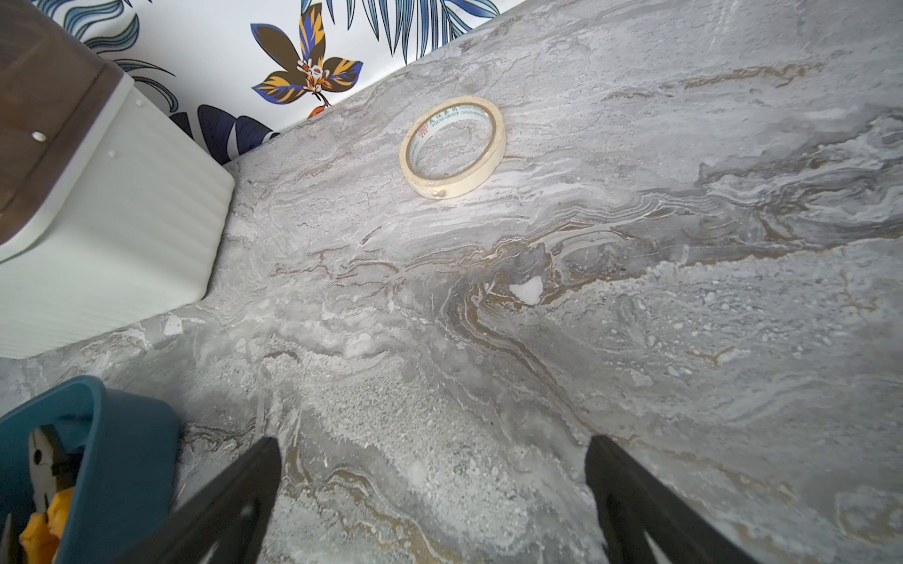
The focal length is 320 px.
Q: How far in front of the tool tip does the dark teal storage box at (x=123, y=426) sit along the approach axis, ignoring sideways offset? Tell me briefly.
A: About 8.9 cm along the axis.
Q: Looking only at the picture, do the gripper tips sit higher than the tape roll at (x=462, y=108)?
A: No.
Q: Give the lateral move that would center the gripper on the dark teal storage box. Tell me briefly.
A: 22.0 cm to the left, roughly.
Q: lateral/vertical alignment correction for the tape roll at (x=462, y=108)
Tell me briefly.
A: About 2.1 cm to the right and 8.7 cm up.
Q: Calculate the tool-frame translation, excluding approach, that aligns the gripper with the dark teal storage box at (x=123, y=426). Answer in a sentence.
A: The in-plane displacement from the gripper axis to the dark teal storage box at (x=123, y=426) amounts to 22.0 cm to the left and 9.8 cm down.
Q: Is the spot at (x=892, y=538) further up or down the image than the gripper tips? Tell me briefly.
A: The spot at (x=892, y=538) is further down in the image.
